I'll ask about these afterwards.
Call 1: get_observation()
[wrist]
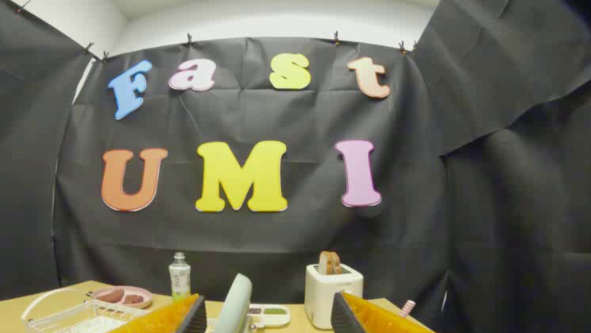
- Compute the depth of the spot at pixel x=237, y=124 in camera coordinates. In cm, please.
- 101.6 centimeters
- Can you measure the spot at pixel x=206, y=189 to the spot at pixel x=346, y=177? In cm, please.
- 54.1 centimeters
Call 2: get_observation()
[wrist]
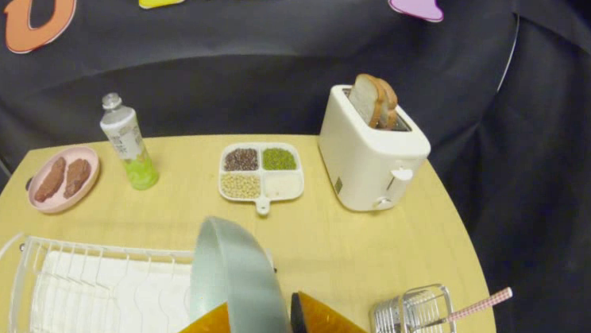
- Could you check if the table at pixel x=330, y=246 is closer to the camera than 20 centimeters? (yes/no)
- No
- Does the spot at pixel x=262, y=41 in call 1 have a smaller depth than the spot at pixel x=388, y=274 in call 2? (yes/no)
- No
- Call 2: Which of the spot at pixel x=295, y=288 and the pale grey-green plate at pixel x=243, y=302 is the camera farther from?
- The spot at pixel x=295, y=288
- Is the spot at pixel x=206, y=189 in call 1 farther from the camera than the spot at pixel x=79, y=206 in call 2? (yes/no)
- Yes
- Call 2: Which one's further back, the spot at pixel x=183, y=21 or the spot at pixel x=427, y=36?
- The spot at pixel x=427, y=36
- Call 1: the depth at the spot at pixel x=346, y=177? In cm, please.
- 98.4 centimeters
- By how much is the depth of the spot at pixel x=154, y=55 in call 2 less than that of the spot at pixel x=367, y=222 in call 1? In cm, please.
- 46.8 centimeters
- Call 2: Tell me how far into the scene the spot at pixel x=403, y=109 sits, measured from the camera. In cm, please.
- 71.1 centimeters
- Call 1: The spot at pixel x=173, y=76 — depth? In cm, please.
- 105.3 centimeters
